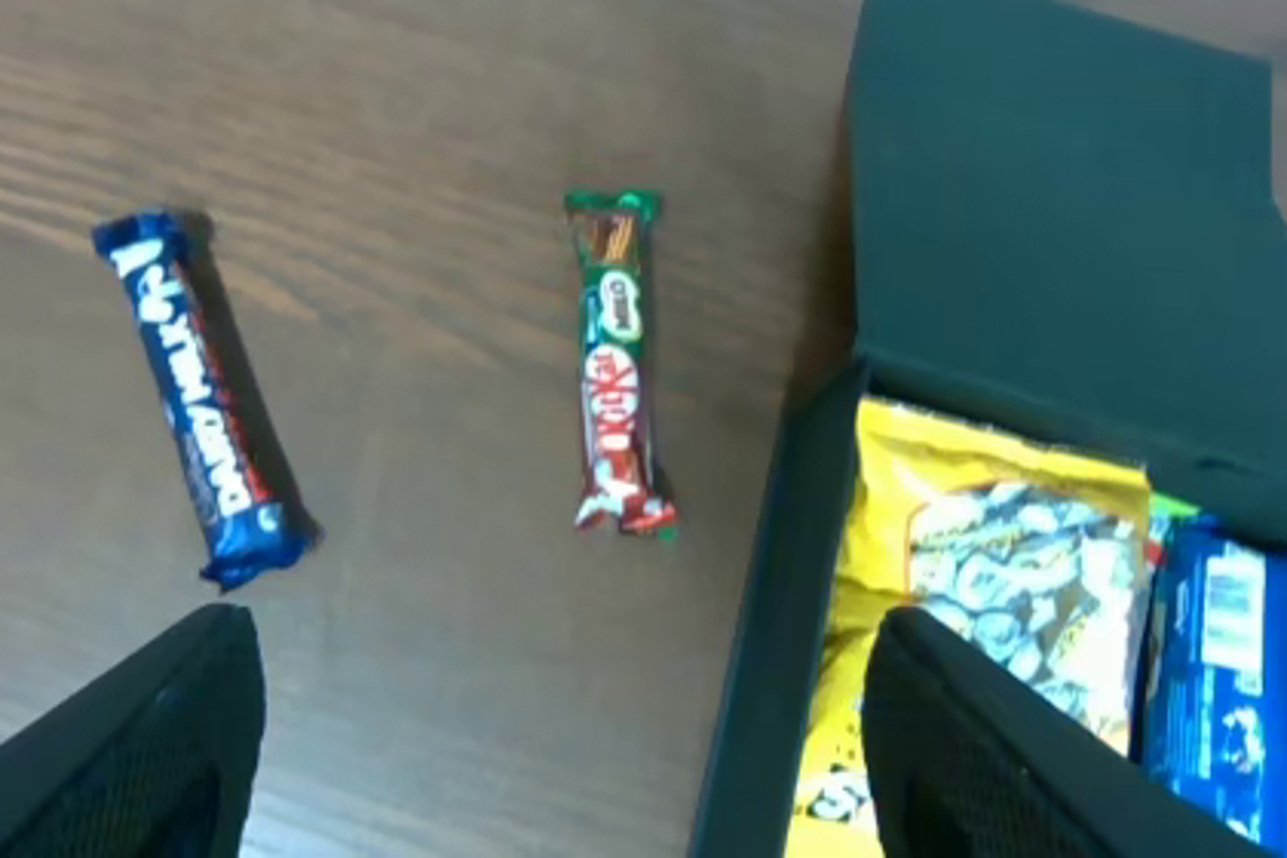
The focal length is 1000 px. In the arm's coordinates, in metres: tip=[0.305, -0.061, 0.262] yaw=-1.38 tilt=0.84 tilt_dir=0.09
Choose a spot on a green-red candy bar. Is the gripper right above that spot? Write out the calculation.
Green-red candy bar: pixel (614, 356)
Where the gripper would land: (464, 690)
Error right in the image ≈ 0.050 m
Error up in the image ≈ 0.116 m
Image right, in the arm's axes = (cos(yaw), sin(yaw)) = (cos(-1.38), sin(-1.38)) = (0.190, -0.982)
Image up, in the arm's axes = (-sin(yaw), cos(yaw)) = (0.982, 0.190)
Move = error right × image right + error up × image up = 0.050 × (0.190, -0.982) + 0.116 × (0.982, 0.190) = (0.123, -0.027) m
Target = tip + move = (0.305, -0.061) + (0.123, -0.027) = (0.428, -0.088) m
Distance to move = √(0.123² + (-0.027)²) = 0.126 m
Lined up (within 0.02 m)? 0.126 ≥ 0.02, so no
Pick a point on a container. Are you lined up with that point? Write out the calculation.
Container: pixel (1040, 280)
Where the gripper would land: (464, 690)
Error right in the image ≈ 0.203 m
Error up in the image ≈ 0.142 m
Image right, in the arm's axes = (cos(yaw), sin(yaw)) = (cos(-1.38), sin(-1.38)) = (0.190, -0.982)
Image up, in the arm's axes = (-sin(yaw), cos(yaw)) = (0.982, 0.190)
Move = error right × image right + error up × image up = 0.203 × (0.190, -0.982) + 0.142 × (0.982, 0.190) = (0.178, -0.172) m
Target = tip + move = (0.305, -0.061) + (0.178, -0.172) = (0.483, -0.233) m
Distance to move = √(0.178² + (-0.172)²) = 0.248 m
Lined up (within 0.02 m)? 0.248 ≥ 0.02, so no
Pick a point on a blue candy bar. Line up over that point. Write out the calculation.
Blue candy bar: pixel (206, 396)
Where the gripper would land: (464, 690)
Error right in the image ≈ -0.095 m
Error up in the image ≈ 0.096 m
Image right, in the arm's axes = (cos(yaw), sin(yaw)) = (cos(-1.38), sin(-1.38)) = (0.190, -0.982)
Image up, in the arm's axes = (-sin(yaw), cos(yaw)) = (0.982, 0.190)
Move = error right × image right + error up × image up = -0.095 × (0.190, -0.982) + 0.096 × (0.982, 0.190) = (0.076, 0.112) m
Target = tip + move = (0.305, -0.061) + (0.076, 0.112) = (0.381, 0.051) m
Distance to move = √(0.076² + 0.112²) = 0.135 m
Already lined up (within 0.02 m)? 0.135 ≥ 0.02, so no
